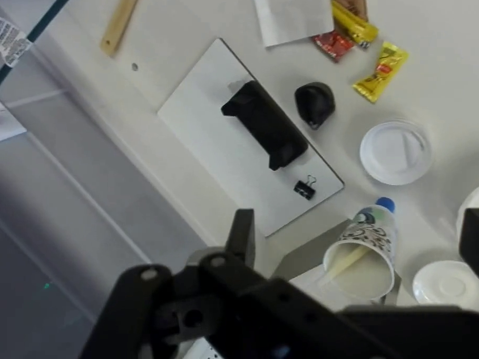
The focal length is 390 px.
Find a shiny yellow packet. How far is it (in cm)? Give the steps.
Location: (363, 31)
Endpoints: (332, 13), (373, 40)
Size in the image = sqrt((373 - 332)^2 + (40 - 13)^2) = 49 px
Actual size ≈ 6.3 cm
Depth = focal length * actual size / size in the image = 390 * 6.3 / 49 = 50.1 cm
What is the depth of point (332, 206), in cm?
63.9
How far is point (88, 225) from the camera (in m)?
0.534
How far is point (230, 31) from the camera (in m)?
0.576
